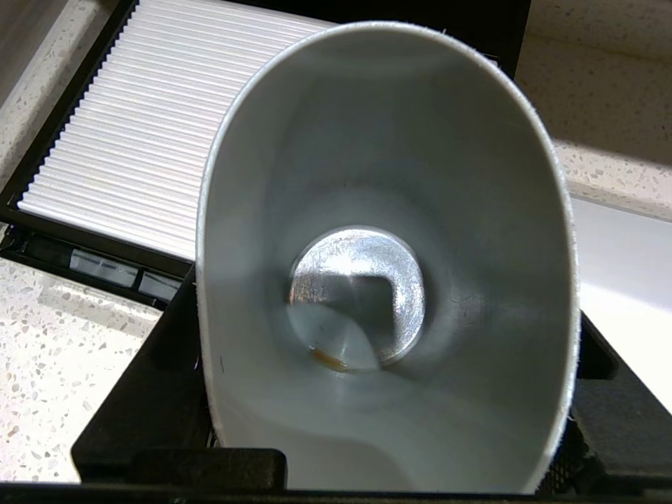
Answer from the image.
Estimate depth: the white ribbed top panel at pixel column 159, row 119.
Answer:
22.0cm
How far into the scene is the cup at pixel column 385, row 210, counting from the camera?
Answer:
15.9cm
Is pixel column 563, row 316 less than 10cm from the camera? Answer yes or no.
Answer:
yes
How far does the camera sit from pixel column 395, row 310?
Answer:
16.7cm
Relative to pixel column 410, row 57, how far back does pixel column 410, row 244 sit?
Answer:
7.6cm
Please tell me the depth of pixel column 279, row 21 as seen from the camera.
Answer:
23.9cm
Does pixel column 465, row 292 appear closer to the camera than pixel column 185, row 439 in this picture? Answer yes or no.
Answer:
no
